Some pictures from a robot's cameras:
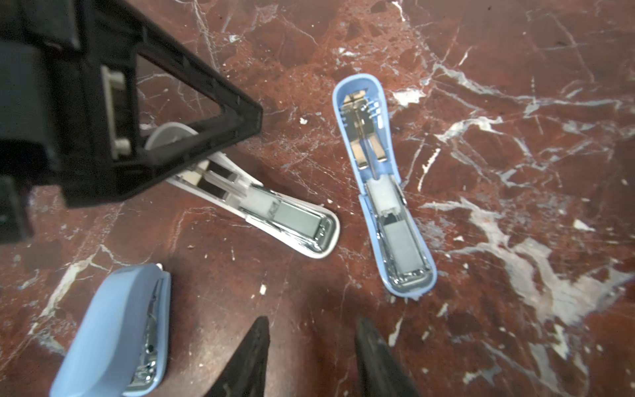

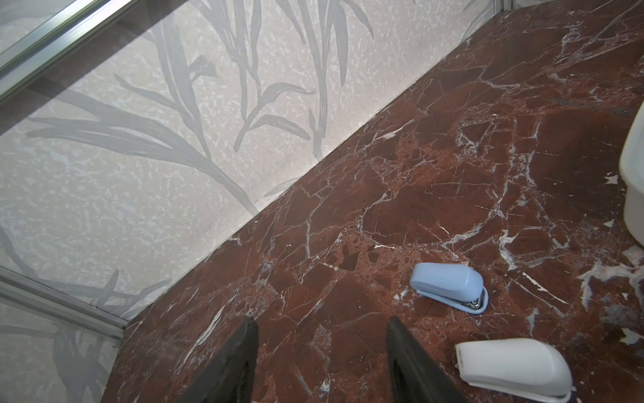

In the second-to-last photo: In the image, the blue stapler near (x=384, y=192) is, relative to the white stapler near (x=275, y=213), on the right.
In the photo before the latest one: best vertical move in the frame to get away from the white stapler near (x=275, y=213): down
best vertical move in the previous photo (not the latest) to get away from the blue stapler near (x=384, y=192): down
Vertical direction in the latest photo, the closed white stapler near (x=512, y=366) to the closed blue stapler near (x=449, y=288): up.
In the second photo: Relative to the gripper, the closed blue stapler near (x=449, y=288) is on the right.
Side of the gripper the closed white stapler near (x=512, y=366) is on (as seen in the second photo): right
